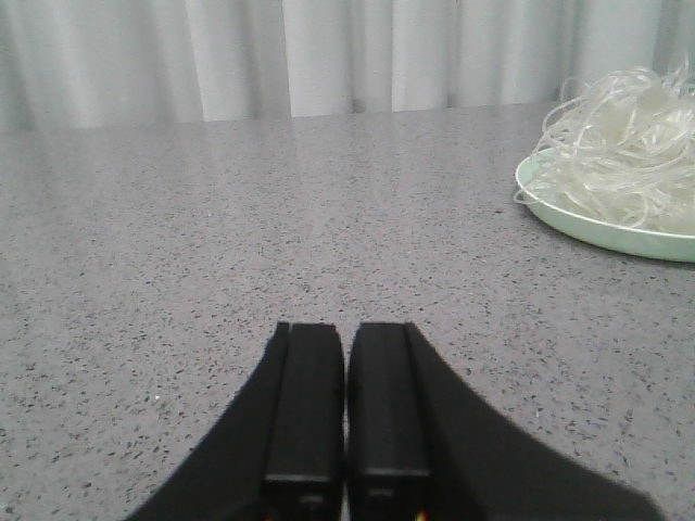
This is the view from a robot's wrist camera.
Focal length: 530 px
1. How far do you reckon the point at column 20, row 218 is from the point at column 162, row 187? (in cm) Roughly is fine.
11
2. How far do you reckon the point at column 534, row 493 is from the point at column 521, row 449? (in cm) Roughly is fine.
1
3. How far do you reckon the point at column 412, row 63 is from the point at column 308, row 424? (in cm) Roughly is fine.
64
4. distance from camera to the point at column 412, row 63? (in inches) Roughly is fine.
26
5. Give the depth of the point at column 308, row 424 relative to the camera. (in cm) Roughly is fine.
8
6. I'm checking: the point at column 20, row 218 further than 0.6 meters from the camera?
No.
